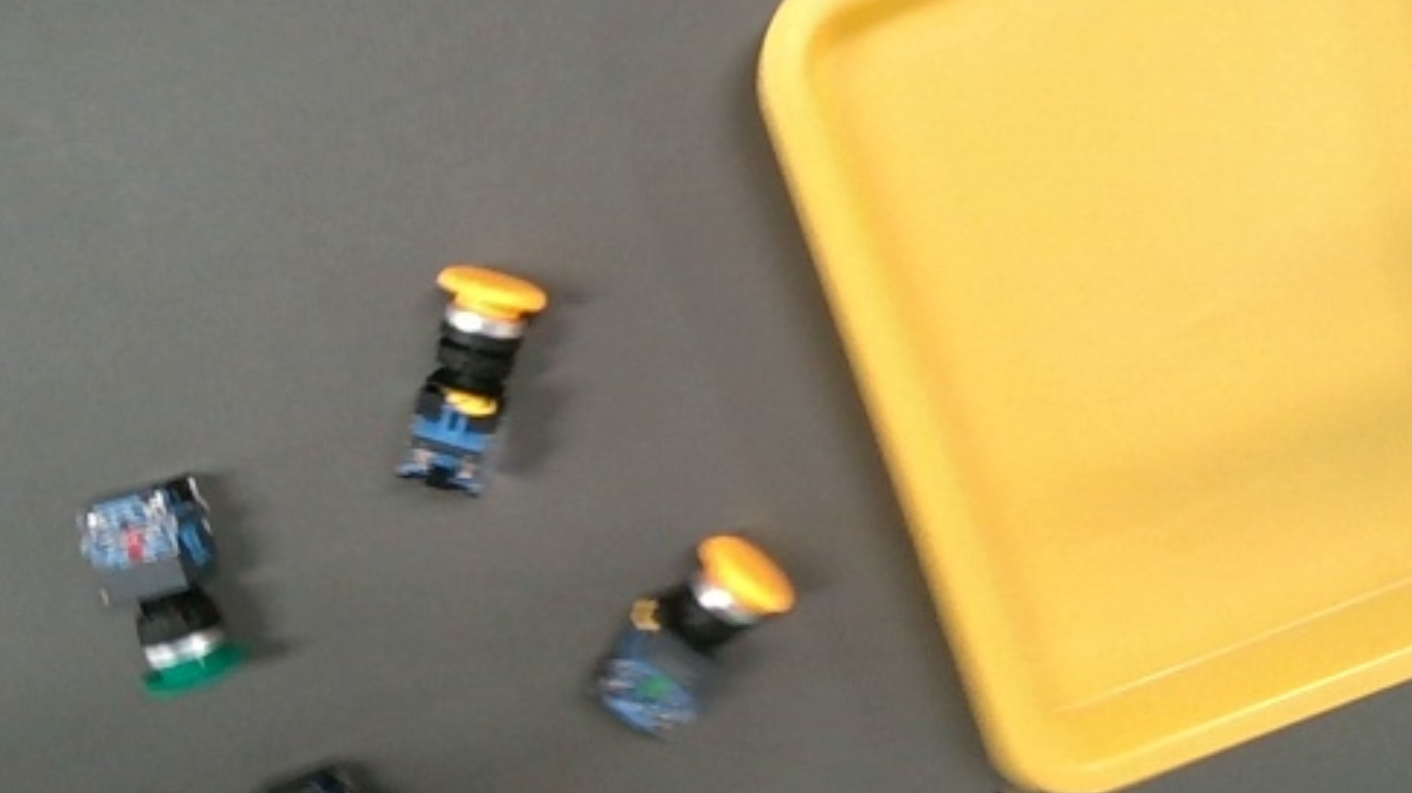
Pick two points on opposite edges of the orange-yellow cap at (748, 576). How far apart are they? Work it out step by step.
True size ≈ 4.2 cm
Edge pixels: (703, 540), (788, 607)
Size in pixels = √((788 − 703)² + (607 − 540)²) = 108 px
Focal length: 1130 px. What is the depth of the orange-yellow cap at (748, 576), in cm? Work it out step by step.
Distance = focal length × true size ÷ size in pixels = 1130 × 4.2 ÷ 108 = 43.9 cm
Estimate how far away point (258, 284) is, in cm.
42.3
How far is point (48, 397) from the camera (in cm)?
42.9
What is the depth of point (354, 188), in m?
0.416
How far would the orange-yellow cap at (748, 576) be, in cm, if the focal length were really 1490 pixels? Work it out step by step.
Distance = focal length × true size ÷ size in pixels = 1490 × 4.2 ÷ 108 = 57.9 cm
